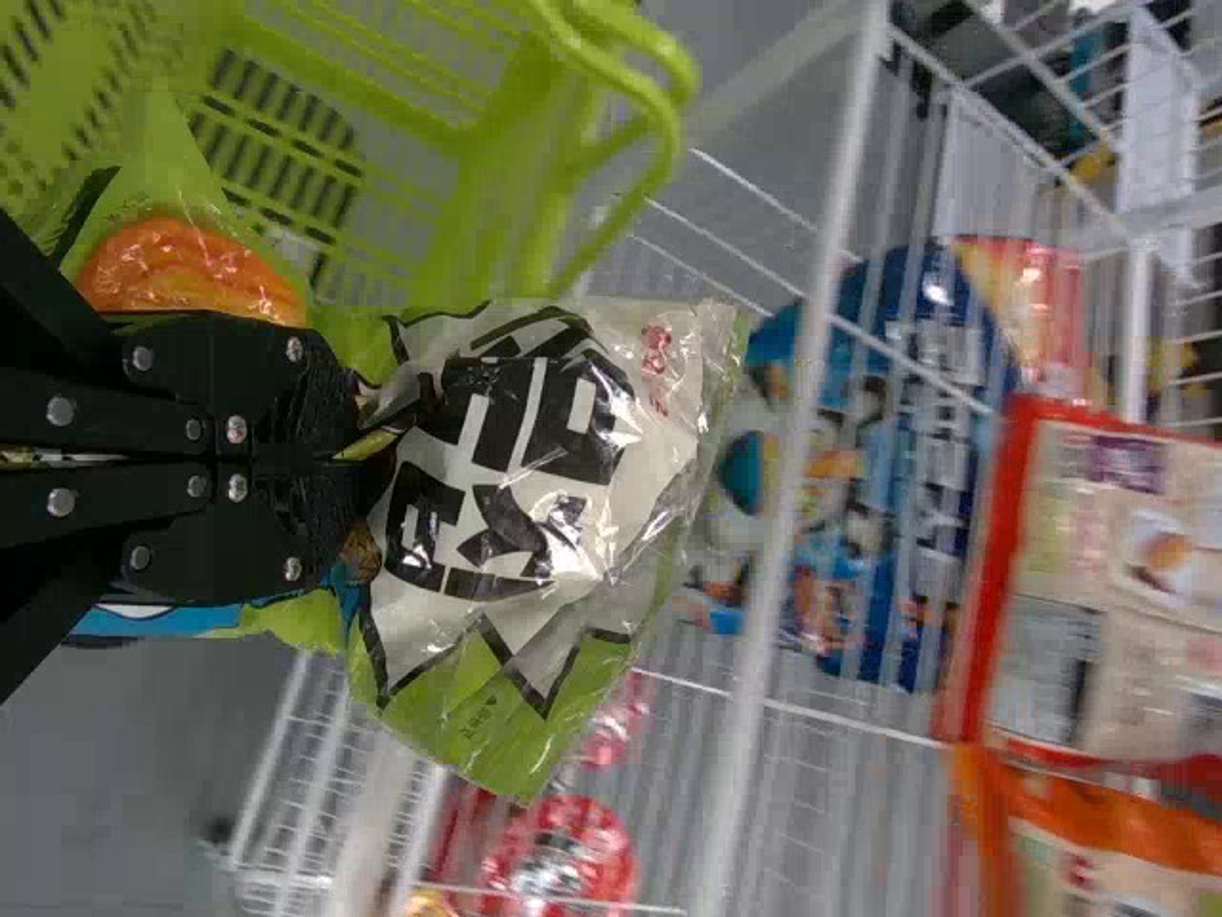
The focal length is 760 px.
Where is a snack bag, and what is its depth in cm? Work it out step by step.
Position in the image: (1093, 660)
Endpoints: (1076, 765), (1153, 428)
Apparent size = √((1153 − 1076)² + (765 − 428)²) = 346 px
True size ≈ 15.2 cm
Distance from the camera = focal length × true size ÷ apparent size = 760 × 15.2 ÷ 346 = 33.4 cm
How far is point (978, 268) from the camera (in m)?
0.43
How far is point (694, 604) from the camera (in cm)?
52.5
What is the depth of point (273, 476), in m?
0.14
